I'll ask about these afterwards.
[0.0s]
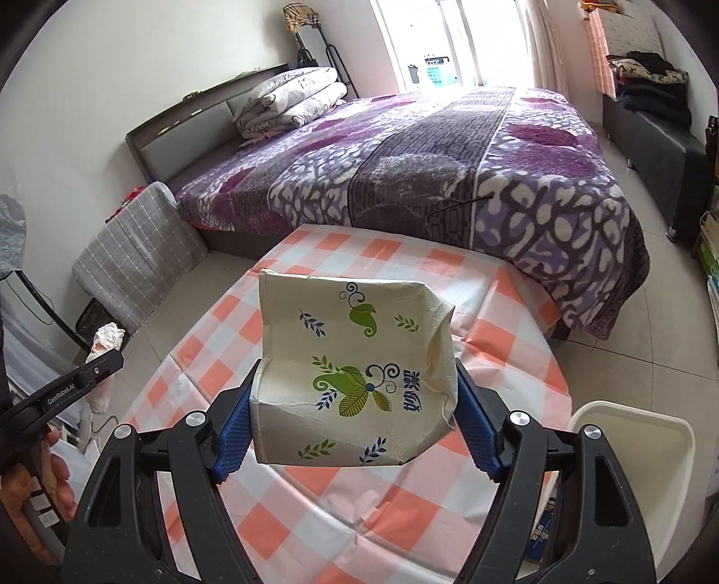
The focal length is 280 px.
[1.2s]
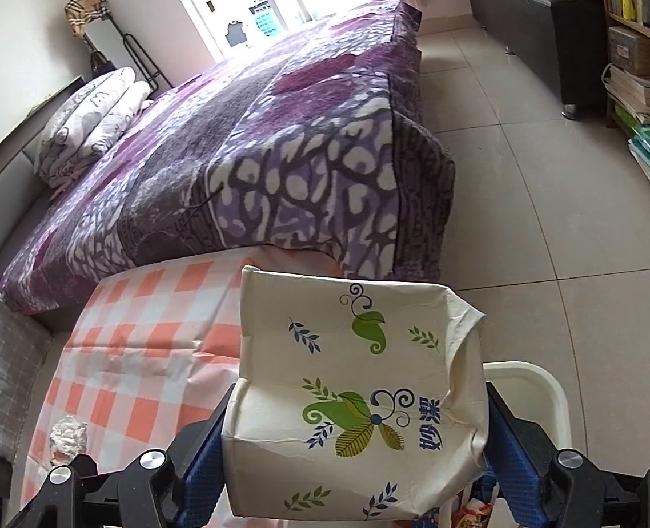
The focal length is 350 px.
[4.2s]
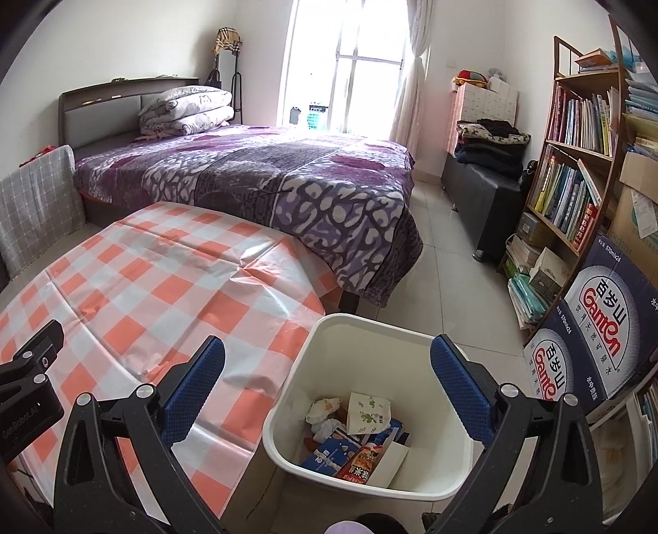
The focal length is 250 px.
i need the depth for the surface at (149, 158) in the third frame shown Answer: It's 74.4 cm away.
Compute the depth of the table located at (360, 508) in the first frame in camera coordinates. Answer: 21.3 cm from the camera.
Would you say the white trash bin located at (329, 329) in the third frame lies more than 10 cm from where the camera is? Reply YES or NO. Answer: YES
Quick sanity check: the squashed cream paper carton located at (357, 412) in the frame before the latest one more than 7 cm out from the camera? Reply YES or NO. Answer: YES
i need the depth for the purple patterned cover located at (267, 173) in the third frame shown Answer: Around 58.2 cm.
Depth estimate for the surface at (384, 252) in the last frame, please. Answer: It's roughly 52.9 cm from the lens.
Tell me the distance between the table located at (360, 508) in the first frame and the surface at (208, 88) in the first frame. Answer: I get 230.8 cm.
